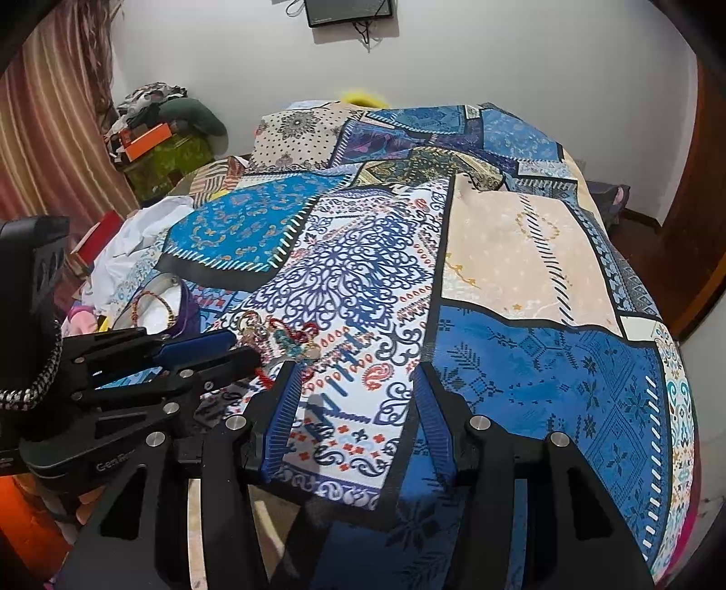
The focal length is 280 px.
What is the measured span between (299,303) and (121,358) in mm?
125

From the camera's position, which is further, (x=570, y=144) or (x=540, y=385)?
(x=570, y=144)

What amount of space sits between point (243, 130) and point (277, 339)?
1748 mm

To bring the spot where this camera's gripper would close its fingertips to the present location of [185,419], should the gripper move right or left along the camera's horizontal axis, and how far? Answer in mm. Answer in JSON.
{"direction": "left", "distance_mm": 70}

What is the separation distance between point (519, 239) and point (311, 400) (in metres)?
0.235

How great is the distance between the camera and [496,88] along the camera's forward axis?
3.077 feet

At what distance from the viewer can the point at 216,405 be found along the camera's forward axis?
13.9 centimetres

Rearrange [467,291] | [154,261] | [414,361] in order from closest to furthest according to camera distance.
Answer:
1. [414,361]
2. [467,291]
3. [154,261]

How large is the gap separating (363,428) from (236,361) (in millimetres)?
78

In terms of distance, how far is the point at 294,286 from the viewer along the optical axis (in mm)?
197

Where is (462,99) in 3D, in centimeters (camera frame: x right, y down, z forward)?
(53.6, -99.2, 104.7)

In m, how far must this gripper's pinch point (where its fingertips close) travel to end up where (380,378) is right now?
0.022

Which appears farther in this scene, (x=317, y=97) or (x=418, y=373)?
(x=317, y=97)

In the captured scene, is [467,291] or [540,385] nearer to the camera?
[540,385]

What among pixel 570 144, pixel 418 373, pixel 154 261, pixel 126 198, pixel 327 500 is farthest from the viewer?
pixel 126 198

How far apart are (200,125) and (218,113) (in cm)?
15.2

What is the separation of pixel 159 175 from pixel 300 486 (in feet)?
5.697

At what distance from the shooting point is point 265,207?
0.346 meters

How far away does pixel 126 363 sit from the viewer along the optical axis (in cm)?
12.4

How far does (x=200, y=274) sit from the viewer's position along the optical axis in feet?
0.965

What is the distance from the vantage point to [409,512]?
8.0cm

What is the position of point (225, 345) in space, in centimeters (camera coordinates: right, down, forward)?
(-8.4, 2.9, 17.0)

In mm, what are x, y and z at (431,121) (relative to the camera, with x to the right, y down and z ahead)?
(207, -478, 618)

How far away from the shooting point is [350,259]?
201 mm

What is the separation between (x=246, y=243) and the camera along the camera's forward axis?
31.1 centimetres

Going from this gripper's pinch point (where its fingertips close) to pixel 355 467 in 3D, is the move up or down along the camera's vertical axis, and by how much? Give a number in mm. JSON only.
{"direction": "down", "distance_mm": 33}

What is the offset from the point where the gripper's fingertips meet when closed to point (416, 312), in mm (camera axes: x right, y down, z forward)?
(37, -29, 39)
